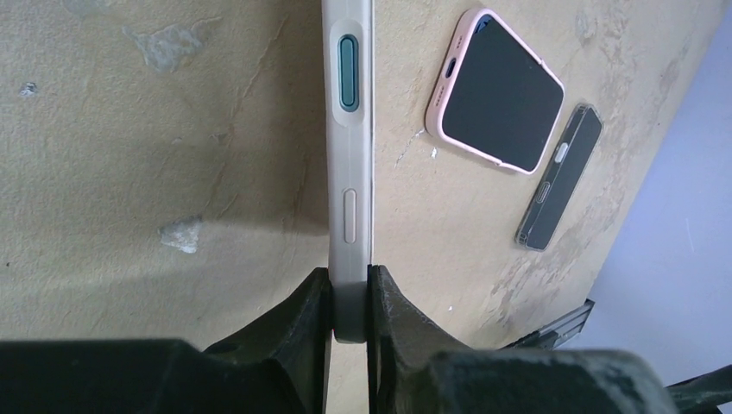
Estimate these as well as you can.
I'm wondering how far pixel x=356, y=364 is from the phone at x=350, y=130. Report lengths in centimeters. 21.5
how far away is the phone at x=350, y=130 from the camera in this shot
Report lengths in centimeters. 10.1
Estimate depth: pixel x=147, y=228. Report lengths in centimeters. 13.8
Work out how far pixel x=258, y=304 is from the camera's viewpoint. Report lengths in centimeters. 18.8
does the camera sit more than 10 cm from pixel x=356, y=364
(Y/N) Y
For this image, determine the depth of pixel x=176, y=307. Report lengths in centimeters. 15.8
